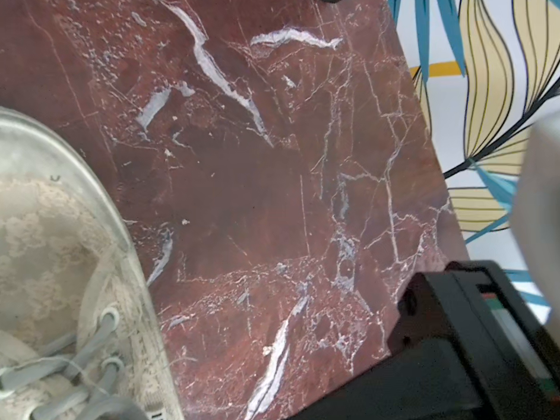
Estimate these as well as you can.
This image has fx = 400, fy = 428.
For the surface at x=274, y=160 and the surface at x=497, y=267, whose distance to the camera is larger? The more distant is the surface at x=274, y=160.
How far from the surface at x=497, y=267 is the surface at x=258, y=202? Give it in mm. Roughly 170 mm.
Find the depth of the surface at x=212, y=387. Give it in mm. Somewhere near 233 mm.
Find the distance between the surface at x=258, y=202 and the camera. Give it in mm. About 285 mm from the camera.
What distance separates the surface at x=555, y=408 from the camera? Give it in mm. Its depth is about 104 mm.
